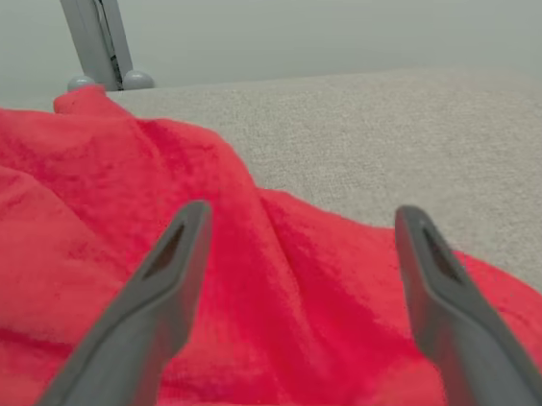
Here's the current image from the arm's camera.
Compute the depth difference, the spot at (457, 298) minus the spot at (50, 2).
about -48.9 cm
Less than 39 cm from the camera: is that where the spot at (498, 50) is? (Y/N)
N
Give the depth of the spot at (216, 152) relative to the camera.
about 21.9 cm
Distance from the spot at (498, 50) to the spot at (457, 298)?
about 66.8 cm
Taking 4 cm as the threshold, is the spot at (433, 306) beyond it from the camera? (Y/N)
Y
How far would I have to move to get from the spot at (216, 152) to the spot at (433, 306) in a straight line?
about 15.4 cm
